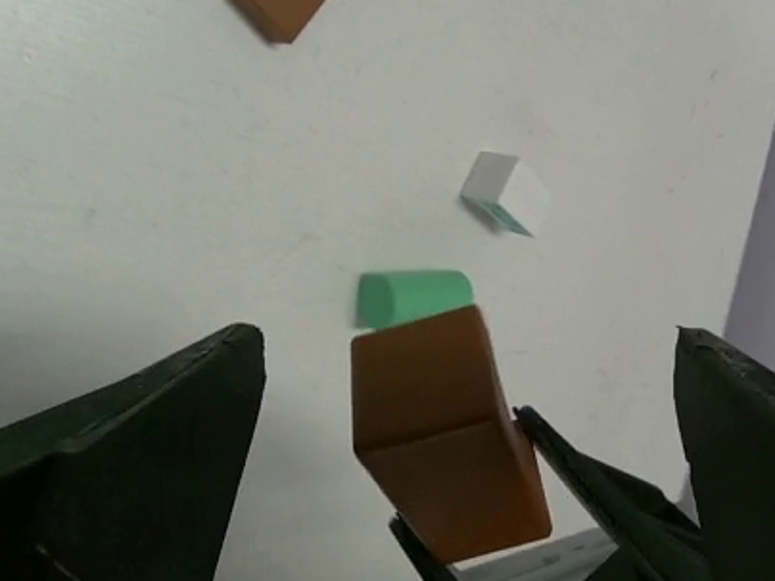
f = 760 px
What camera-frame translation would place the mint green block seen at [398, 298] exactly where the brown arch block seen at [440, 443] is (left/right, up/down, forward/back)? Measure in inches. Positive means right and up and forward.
[1.5, -0.6, -9.5]

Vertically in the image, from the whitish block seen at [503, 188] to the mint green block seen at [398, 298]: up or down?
down

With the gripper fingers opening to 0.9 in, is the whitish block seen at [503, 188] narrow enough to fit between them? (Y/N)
N

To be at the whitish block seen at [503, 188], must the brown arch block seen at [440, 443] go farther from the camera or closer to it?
farther

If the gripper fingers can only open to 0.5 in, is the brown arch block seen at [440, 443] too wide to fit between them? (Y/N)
Y

